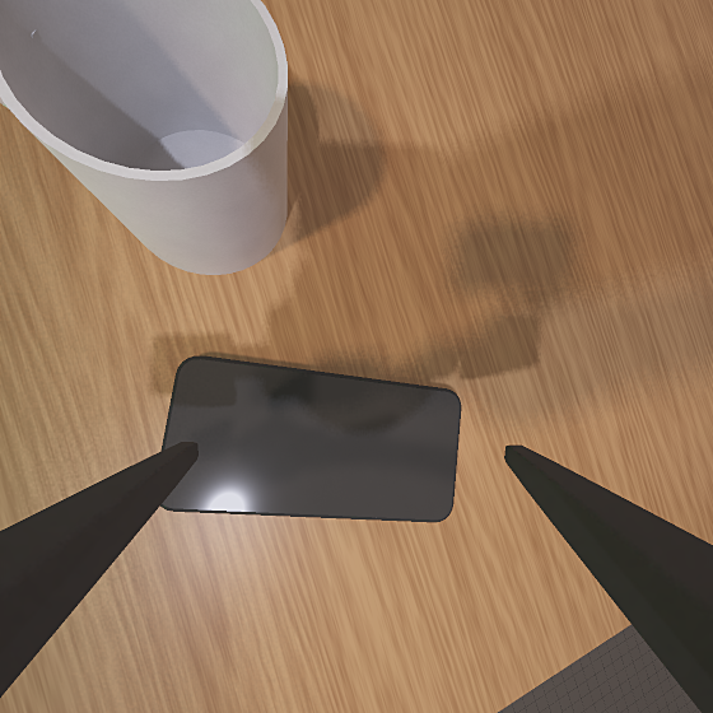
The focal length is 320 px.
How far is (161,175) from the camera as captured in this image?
0.090 metres

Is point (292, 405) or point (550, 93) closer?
point (292, 405)

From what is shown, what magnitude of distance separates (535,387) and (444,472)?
0.271ft

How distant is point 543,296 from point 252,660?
25.9 cm

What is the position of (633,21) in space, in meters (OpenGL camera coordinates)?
(0.218, 0.264, -0.250)

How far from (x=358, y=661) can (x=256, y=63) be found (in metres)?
0.273

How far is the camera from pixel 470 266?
0.198 m

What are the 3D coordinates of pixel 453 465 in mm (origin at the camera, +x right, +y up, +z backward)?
(54, -60, -175)

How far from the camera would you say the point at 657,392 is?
221mm

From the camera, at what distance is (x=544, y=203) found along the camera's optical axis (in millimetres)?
215

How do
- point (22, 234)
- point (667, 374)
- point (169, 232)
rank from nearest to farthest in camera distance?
point (169, 232) → point (22, 234) → point (667, 374)

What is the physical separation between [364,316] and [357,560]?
13.1 cm

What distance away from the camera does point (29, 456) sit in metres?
0.141

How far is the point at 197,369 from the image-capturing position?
0.151 m

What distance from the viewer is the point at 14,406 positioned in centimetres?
14.1

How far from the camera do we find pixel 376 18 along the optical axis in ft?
0.655

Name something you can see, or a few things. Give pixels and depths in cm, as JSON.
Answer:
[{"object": "phone", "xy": [312, 443], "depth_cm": 16.0}, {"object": "mug", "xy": [161, 116], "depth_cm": 15.1}]

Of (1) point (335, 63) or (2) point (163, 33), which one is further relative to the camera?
(1) point (335, 63)
